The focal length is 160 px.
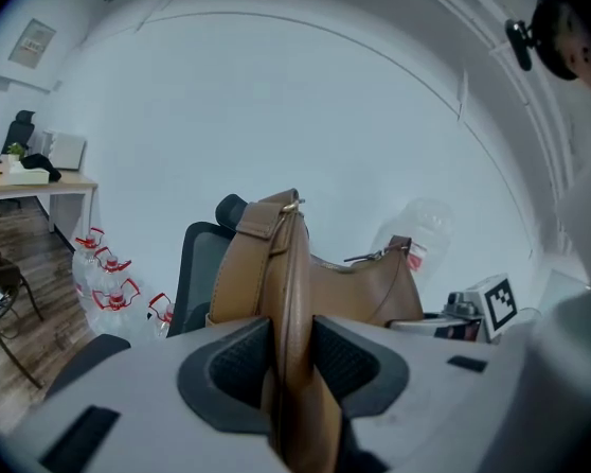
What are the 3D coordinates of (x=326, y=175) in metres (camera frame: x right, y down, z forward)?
(0.140, -0.271, 0.677)

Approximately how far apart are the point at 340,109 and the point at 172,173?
85.9 centimetres

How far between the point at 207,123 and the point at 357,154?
28.26 inches

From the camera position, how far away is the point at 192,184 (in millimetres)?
641

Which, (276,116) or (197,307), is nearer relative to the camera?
(197,307)

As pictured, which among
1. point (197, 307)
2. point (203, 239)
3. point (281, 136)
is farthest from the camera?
point (281, 136)

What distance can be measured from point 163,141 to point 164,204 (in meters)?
0.33

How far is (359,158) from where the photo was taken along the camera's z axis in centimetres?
66.6

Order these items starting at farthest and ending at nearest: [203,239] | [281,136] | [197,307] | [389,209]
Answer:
[389,209], [281,136], [203,239], [197,307]

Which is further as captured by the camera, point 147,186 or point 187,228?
point 147,186

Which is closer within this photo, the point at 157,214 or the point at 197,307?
the point at 197,307

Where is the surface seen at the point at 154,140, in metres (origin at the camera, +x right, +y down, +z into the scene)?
(-0.730, -0.501, 0.578)

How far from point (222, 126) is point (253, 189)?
33.6 centimetres

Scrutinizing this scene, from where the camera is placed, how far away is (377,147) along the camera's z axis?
2.158 feet

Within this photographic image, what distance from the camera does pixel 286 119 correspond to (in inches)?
24.22

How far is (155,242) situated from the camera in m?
0.67

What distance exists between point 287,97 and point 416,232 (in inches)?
31.83

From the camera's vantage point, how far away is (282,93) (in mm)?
587

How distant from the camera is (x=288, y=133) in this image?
0.63 m

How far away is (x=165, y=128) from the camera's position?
1.879 ft

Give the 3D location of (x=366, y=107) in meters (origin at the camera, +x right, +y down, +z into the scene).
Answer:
(0.353, -0.622, 0.614)

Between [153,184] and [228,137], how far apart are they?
0.46 meters

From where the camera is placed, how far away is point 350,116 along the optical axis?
24.49 inches
